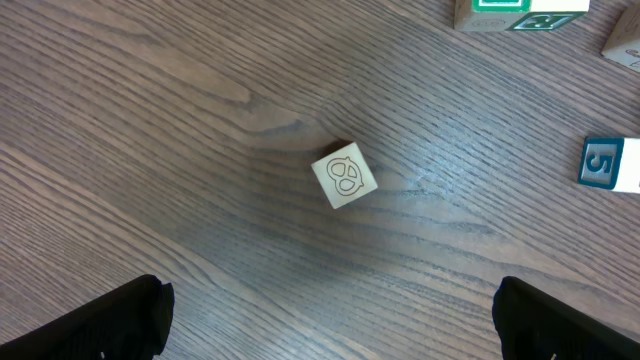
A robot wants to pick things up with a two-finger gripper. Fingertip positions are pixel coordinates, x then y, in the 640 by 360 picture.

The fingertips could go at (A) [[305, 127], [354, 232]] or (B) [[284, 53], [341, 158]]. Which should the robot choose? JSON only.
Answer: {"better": "A", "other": "finger_hits_object"}

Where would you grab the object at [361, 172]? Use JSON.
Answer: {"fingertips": [[309, 190], [380, 155]]}

